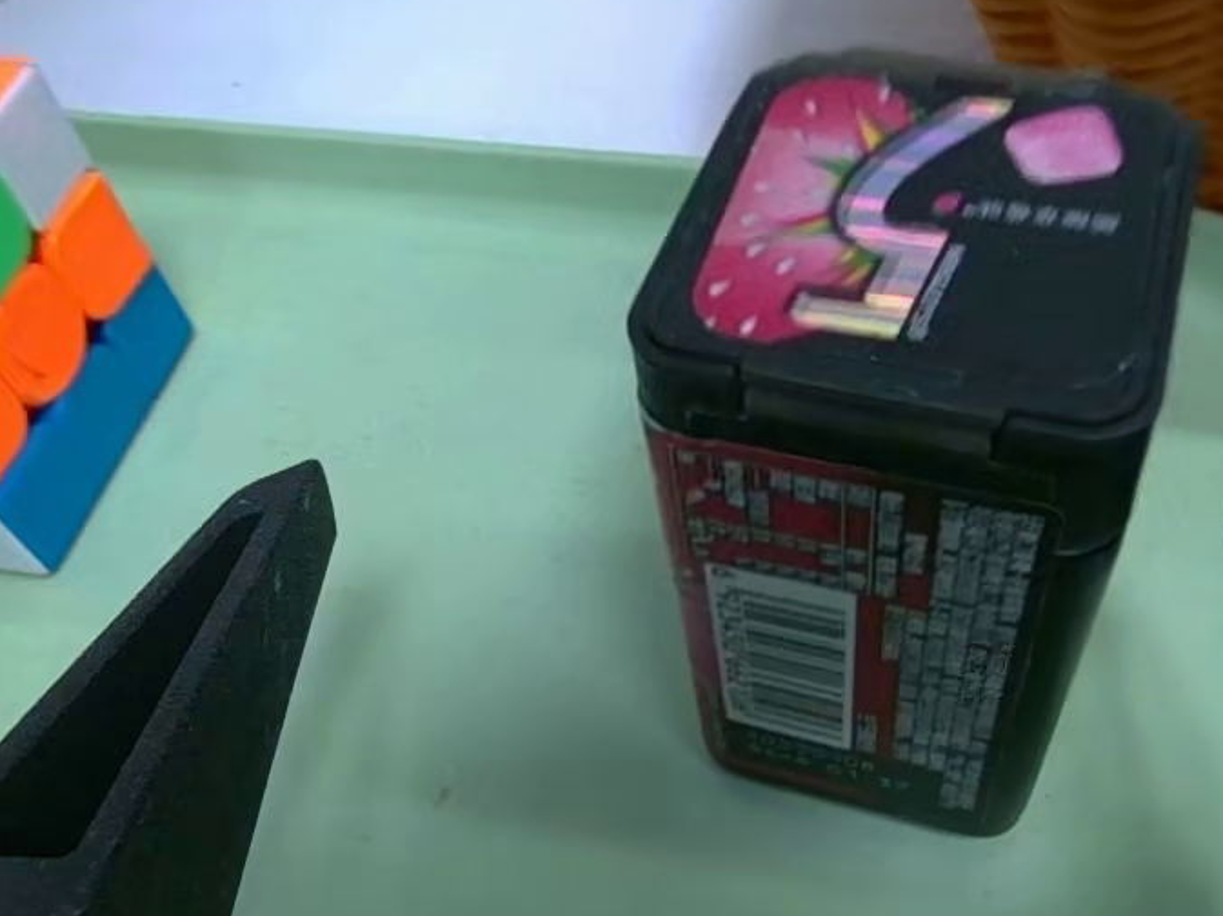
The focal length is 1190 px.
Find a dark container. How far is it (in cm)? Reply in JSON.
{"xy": [913, 435], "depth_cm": 9.5}
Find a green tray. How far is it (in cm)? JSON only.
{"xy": [447, 906], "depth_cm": 15.6}
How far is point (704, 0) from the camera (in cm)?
28.8
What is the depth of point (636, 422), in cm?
20.6
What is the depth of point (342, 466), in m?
0.21
